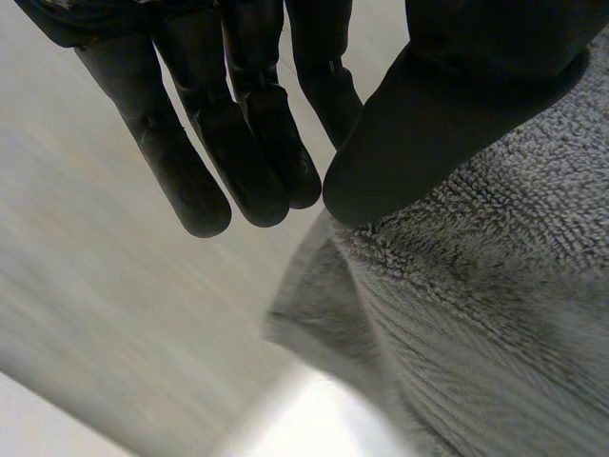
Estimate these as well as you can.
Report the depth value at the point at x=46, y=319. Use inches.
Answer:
about 19 inches
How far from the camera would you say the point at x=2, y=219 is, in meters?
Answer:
about 0.46 meters
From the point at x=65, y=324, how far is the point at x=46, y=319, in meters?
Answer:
about 0.02 meters
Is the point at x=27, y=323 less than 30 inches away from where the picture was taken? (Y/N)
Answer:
Y
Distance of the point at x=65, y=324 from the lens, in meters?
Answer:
about 0.50 meters
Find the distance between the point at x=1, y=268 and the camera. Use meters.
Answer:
about 0.47 meters
